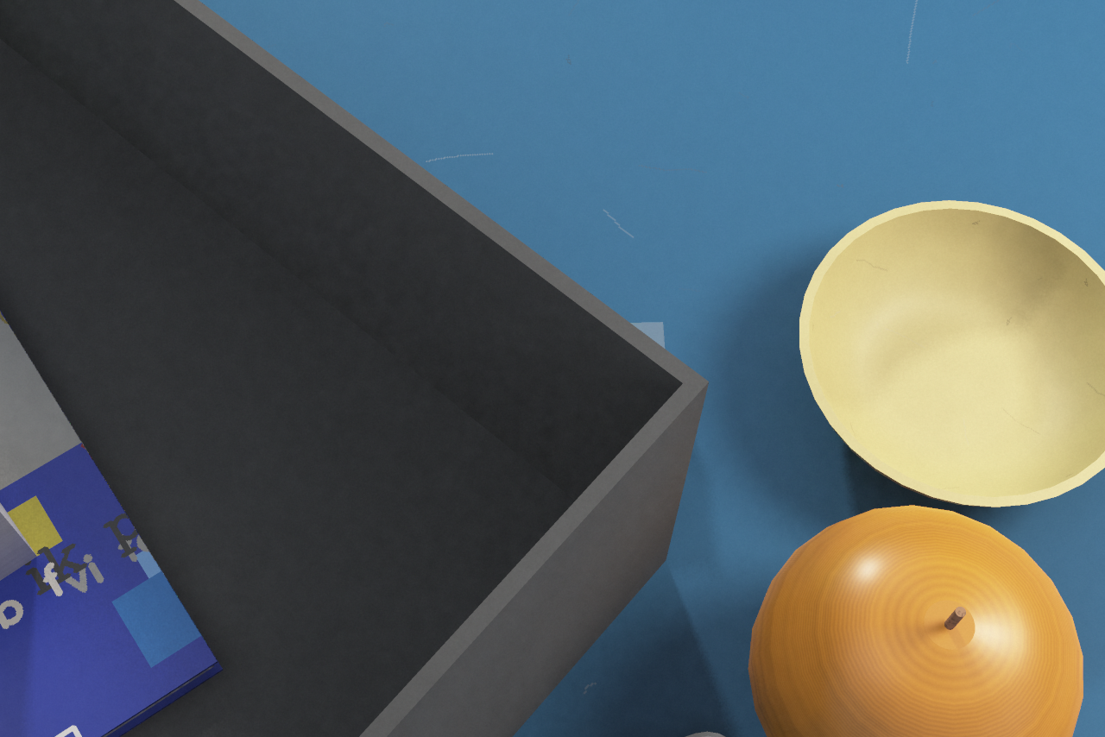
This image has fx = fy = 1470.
Can you tell me whether the surface at <577, 510> or the surface at <861, 357> is closer to the camera?
the surface at <577, 510>
What distance is the bowl at <961, 352> from the camera at, in cm?
about 46.3 centimeters
Tell me the distance from the camera to the surface at <377, 293>. I need it in cm.
about 42.9 centimeters
Give the depth of the surface at <370, 623> relative to the camera. I need it in cm.
about 42.2 centimeters
How far is the surface at <377, 293> located from the surface at <118, 692>, in cm?
about 13.2 centimeters
From this vantage point, how far off is the surface at <118, 692>, in cm?
about 40.4 centimeters
What is the depth value of the surface at <656, 327>, in cm?
about 43.8 centimeters
